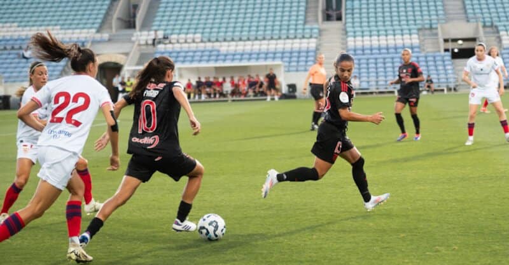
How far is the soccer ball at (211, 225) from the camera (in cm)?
626.2
